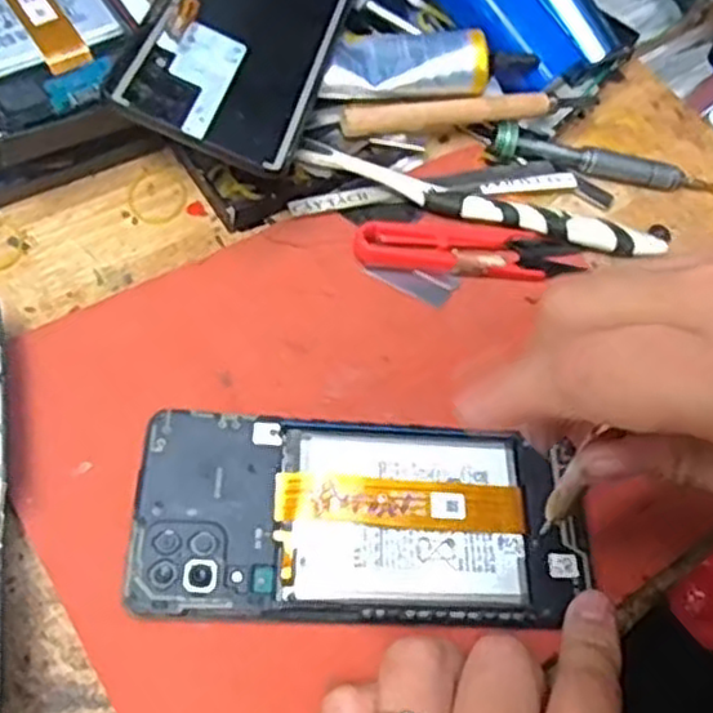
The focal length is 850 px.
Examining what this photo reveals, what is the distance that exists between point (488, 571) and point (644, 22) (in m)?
0.486

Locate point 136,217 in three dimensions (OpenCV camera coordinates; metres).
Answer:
(-0.094, -0.060, 0.366)

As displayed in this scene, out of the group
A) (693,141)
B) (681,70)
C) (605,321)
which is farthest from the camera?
(681,70)

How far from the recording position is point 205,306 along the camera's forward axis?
344 millimetres

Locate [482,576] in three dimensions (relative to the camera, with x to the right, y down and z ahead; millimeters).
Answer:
(44, 77, 296)

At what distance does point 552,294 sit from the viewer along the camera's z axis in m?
0.231

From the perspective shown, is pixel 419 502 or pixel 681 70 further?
pixel 681 70

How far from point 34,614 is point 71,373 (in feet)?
0.280

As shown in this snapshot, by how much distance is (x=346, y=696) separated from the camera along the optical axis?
255 millimetres

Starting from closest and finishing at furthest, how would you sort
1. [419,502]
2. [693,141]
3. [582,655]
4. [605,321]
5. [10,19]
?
[605,321] → [582,655] → [419,502] → [10,19] → [693,141]

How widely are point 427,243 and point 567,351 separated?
15.8 centimetres

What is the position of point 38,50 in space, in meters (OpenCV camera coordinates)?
(-0.124, -0.119, 0.332)

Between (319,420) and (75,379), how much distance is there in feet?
0.298

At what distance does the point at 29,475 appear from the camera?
298 mm

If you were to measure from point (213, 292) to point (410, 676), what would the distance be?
173 millimetres

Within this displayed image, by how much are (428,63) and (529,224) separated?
8.6 centimetres

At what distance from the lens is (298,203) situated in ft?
1.218

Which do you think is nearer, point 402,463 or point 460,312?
point 402,463

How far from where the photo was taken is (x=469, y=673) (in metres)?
0.252

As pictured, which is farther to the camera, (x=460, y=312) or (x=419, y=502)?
(x=460, y=312)

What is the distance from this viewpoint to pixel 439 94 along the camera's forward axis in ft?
1.268

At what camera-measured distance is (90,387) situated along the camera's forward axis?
31.6cm

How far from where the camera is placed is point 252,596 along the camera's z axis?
284 millimetres
